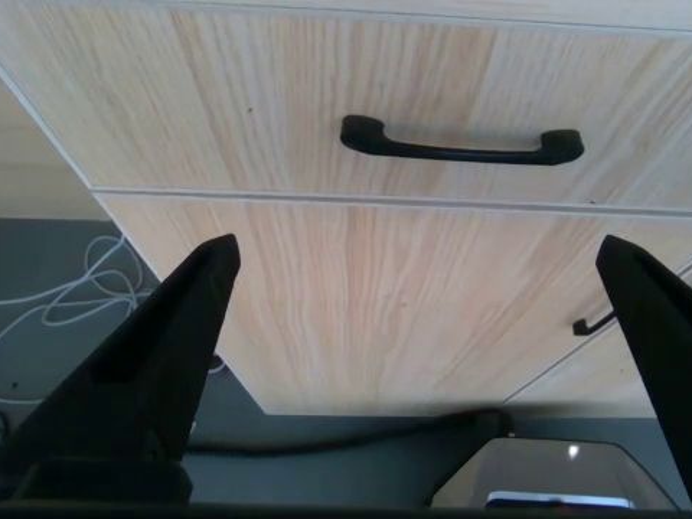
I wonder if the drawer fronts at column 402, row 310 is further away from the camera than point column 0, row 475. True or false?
true
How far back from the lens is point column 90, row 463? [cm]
around 6.6 cm
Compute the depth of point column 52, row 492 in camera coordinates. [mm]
around 64 mm
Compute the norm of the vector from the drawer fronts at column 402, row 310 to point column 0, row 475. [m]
around 0.398 m
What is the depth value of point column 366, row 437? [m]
around 0.924 m
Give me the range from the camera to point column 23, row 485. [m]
around 0.065 m
